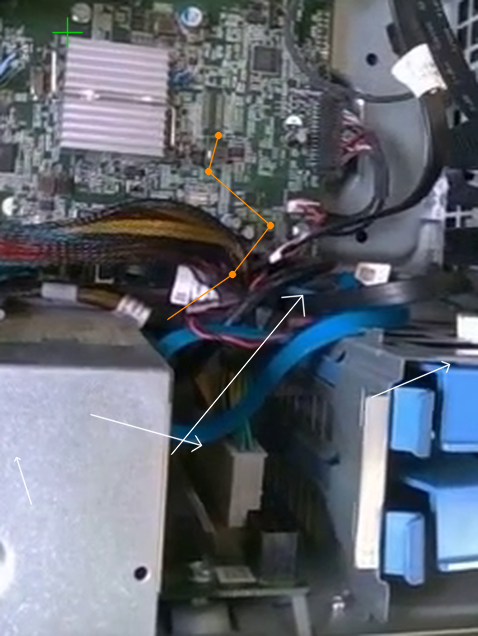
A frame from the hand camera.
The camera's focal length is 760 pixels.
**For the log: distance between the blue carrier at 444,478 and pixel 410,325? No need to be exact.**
0.08 meters

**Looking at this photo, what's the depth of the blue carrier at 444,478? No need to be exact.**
0.20 meters

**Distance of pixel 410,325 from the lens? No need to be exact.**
0.27 meters

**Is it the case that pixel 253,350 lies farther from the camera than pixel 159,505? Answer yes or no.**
Yes

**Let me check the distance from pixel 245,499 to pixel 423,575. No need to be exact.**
0.06 meters

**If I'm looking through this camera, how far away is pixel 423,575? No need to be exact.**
0.20 meters

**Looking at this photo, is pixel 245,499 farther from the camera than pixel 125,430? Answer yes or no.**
Yes

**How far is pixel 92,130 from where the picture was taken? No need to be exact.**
0.29 meters

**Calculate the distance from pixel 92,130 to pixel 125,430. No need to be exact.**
0.16 meters

